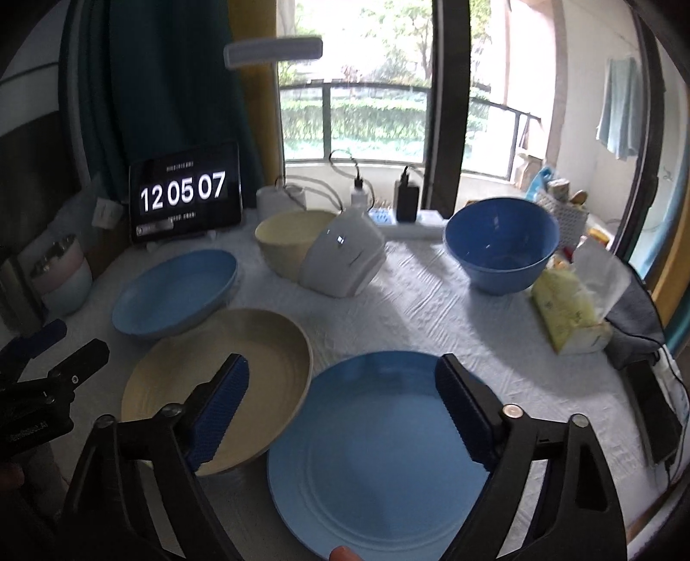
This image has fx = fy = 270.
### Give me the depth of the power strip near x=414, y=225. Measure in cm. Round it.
45 centimeters

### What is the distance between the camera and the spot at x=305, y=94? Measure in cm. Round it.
157 centimeters

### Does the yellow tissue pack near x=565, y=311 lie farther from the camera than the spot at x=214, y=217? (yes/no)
no

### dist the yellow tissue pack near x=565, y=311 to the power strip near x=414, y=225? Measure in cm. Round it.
29 centimeters

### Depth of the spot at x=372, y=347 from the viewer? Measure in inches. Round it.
11 inches

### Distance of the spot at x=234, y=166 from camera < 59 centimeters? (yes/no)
yes

